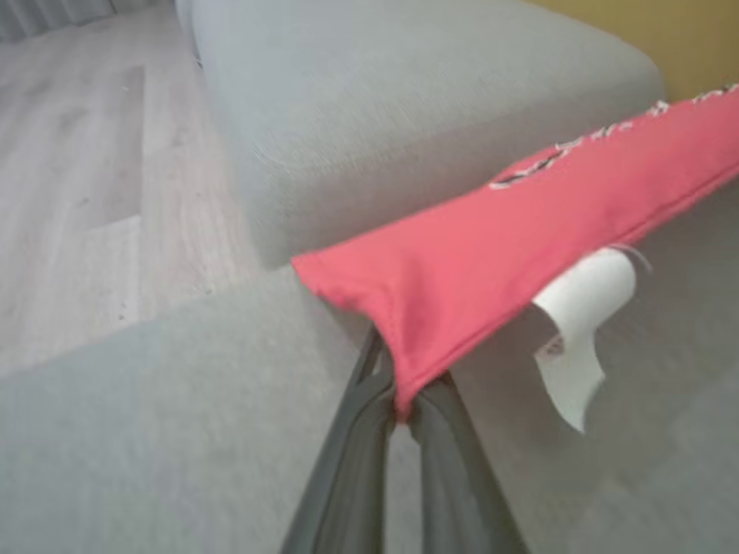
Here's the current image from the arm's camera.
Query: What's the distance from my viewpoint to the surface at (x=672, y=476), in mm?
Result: 111 mm
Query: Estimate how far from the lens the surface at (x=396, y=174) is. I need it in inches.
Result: 15.2 in
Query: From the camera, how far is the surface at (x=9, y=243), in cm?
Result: 94.7 cm
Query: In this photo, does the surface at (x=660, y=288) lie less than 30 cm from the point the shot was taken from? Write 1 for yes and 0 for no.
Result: 1
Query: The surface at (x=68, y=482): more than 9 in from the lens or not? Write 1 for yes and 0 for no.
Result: 0
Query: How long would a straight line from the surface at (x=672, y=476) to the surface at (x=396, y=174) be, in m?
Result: 0.332 m
